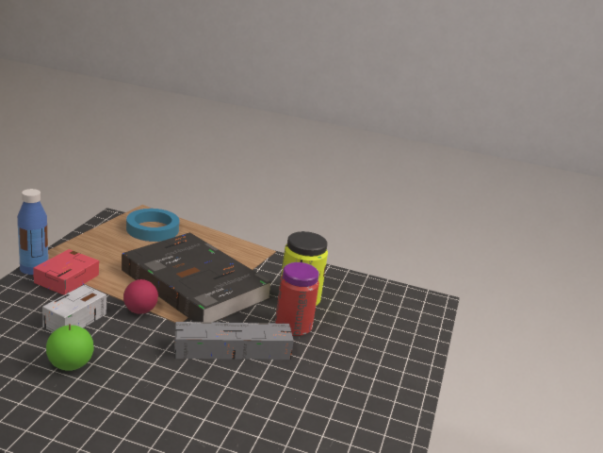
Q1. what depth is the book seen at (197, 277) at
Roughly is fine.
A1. 125 cm

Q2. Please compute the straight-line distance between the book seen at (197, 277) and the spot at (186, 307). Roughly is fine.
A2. 7 cm

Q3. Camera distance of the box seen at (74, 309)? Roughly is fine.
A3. 111 cm

